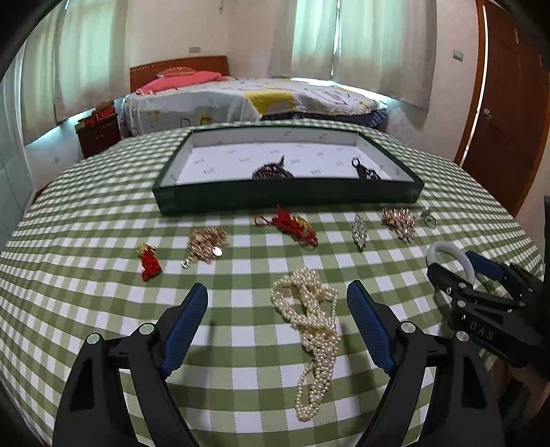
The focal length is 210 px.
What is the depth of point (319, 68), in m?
1.497
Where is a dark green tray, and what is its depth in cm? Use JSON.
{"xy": [285, 197], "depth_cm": 21.7}
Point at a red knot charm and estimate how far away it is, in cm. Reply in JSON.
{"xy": [150, 262], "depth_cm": 15.0}
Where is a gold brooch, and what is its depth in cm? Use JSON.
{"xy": [206, 242], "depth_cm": 17.4}
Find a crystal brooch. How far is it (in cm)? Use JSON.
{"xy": [359, 234], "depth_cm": 19.2}
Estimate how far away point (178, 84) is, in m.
1.536
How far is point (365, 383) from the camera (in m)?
0.098
